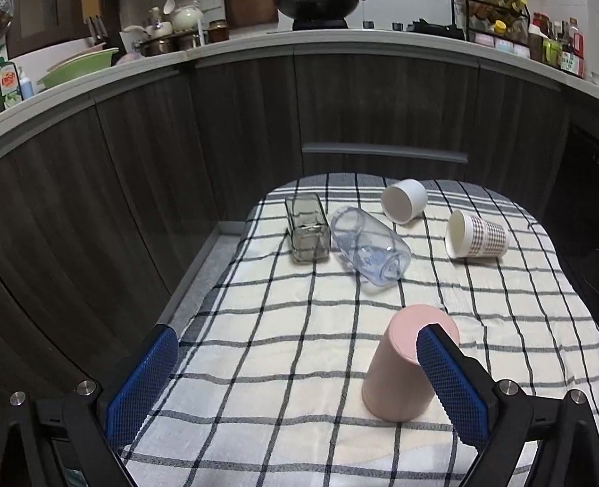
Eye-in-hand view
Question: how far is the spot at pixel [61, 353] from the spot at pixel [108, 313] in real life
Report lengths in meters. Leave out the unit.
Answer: 0.182

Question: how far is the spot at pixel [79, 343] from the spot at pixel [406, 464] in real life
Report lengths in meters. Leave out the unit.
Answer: 0.680

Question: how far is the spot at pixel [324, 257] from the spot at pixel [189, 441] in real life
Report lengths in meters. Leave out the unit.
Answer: 0.306

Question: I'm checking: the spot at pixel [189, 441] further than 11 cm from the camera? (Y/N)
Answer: Y.

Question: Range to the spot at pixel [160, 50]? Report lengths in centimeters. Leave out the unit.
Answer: 108.2

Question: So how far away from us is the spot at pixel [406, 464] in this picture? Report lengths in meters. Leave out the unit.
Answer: 0.194

